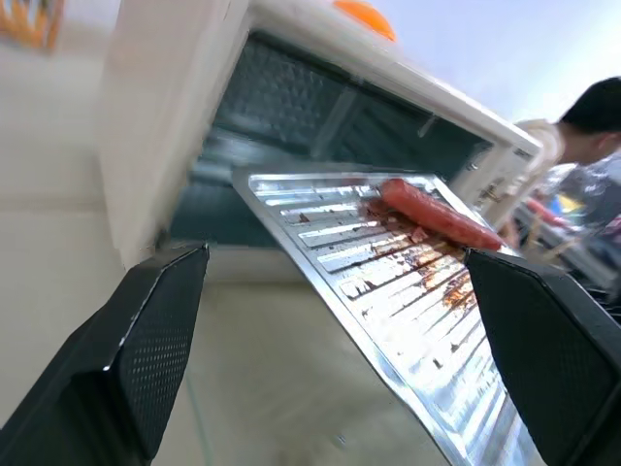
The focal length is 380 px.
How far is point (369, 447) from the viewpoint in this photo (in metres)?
0.222

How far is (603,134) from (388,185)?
923 mm

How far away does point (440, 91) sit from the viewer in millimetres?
258

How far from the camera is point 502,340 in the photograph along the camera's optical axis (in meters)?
0.085

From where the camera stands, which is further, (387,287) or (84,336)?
(387,287)

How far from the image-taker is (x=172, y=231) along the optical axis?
236 mm

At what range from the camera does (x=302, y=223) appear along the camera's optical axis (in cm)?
19.0

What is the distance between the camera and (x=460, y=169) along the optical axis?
360mm

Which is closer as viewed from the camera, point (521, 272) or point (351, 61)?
point (521, 272)

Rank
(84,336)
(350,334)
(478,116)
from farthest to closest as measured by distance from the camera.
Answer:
(478,116)
(350,334)
(84,336)

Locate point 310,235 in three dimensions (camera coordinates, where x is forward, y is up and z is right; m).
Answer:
(0.184, -0.001, 0.000)

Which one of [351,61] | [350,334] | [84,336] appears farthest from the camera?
[351,61]

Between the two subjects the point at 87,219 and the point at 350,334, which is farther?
the point at 87,219

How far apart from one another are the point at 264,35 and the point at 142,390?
16.3 cm

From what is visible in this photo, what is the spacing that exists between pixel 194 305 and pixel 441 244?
0.200 meters

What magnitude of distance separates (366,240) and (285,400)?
4.09 inches

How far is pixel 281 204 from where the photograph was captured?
7.63 inches

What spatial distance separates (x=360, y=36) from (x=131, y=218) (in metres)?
0.164

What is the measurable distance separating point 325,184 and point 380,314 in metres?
0.097

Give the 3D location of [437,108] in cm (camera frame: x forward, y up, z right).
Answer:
(27.1, 9.0, 9.0)

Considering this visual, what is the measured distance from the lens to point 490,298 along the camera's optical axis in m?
0.092

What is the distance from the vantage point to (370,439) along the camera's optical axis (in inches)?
8.93

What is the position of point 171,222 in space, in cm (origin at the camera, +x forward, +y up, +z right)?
(22.8, 0.7, -8.3)
